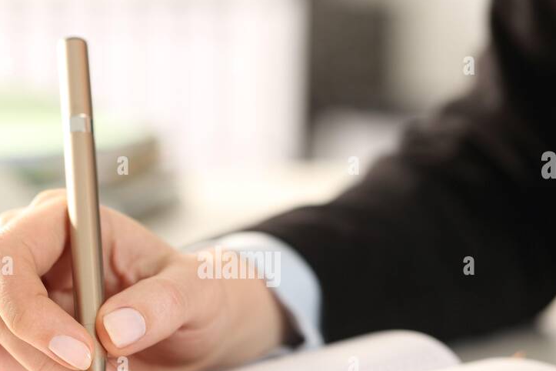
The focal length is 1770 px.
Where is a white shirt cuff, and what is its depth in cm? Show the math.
Location: (281, 278)
Edges: (239, 233), (322, 342)
Size in pixels = √((322 − 239)² + (342 − 233)²) = 137 px
Real size ≈ 5.6 cm
Distance from the camera = focal length × real size ÷ size in pixels = 1770 × 5.6 ÷ 137 = 72.4 cm
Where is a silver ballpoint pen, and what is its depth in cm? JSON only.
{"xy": [82, 205], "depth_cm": 59.9}
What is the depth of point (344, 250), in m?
0.761
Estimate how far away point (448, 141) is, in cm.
85.2
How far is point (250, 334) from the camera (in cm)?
68.4
